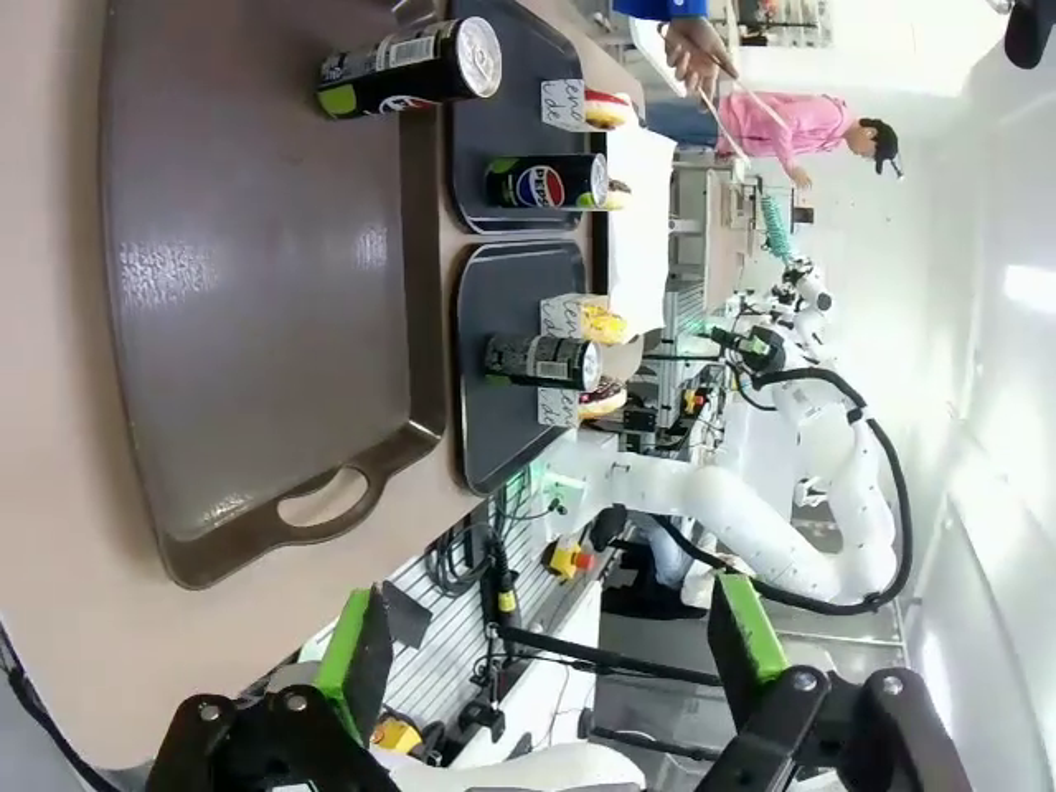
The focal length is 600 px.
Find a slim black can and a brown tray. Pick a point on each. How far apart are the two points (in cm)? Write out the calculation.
Slim black can: at (570, 182), depth ≈ 54.6 cm
Brown tray: at (276, 297), depth ≈ 34.9 cm
Difference across the image ≈ 24.6 cm
Depth difference = 54.6 − 34.9 = 19.7 cm
Straight-line distance = √(difference across the image² + depth difference²) = √(24.6² + 19.7²) = 31.5 cm
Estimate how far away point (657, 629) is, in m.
2.834
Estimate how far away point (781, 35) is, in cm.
335.6
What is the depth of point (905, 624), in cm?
326.5
